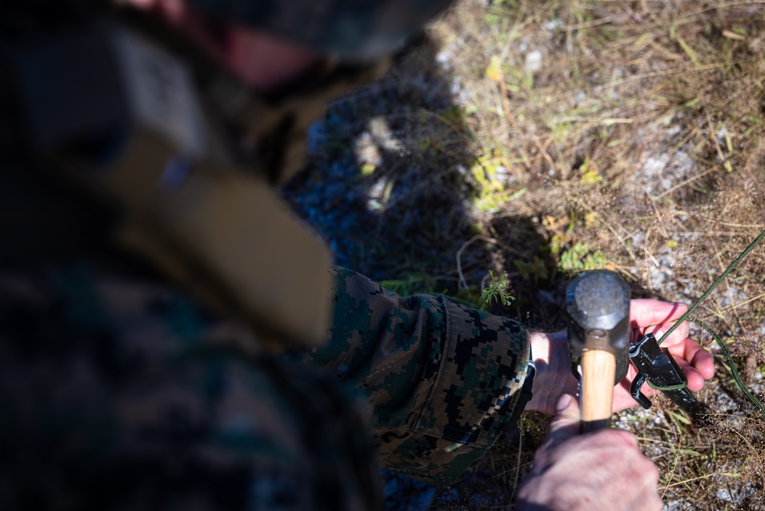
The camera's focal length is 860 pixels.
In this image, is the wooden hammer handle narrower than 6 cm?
Yes.
